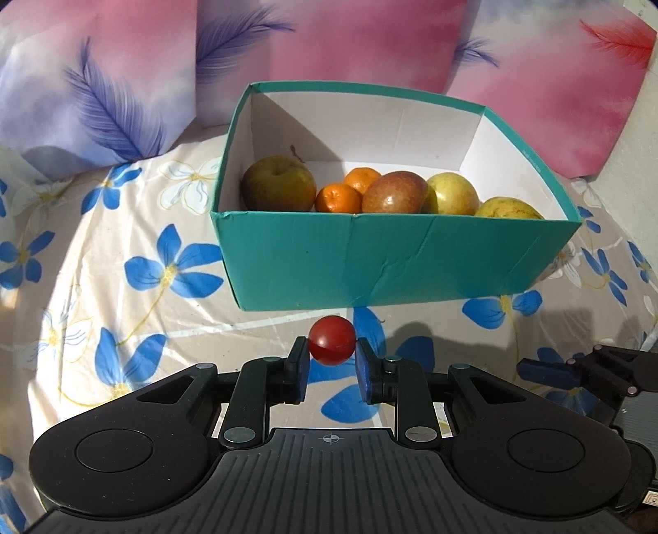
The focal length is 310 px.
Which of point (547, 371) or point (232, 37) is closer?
point (547, 371)

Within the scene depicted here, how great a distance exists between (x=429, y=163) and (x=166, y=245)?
332 mm

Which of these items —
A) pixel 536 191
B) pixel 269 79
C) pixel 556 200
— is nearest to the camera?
pixel 556 200

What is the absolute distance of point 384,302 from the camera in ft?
0.819

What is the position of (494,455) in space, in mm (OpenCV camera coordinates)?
(35, 39, 50)

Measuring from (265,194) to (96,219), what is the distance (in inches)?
8.81

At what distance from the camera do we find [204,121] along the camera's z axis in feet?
1.271

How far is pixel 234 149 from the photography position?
0.221 metres

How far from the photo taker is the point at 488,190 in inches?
13.07

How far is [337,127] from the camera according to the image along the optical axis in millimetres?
325

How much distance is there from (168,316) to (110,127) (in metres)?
0.280

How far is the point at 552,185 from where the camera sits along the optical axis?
229 mm

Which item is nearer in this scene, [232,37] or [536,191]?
[536,191]

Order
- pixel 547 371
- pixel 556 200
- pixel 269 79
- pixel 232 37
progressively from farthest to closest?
pixel 269 79 > pixel 232 37 > pixel 556 200 > pixel 547 371

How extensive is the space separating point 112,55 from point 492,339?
52.1cm

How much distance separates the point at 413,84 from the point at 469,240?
1.249 feet

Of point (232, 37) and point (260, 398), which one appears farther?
point (232, 37)

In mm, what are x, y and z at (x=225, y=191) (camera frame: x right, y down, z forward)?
(-69, -53, 190)

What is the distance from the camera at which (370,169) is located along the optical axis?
30.4 cm

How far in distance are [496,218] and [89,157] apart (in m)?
0.471

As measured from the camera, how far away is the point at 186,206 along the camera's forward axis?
30.3cm

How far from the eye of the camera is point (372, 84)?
0.285m

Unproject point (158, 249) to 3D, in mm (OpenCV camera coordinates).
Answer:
(-166, -21, 266)
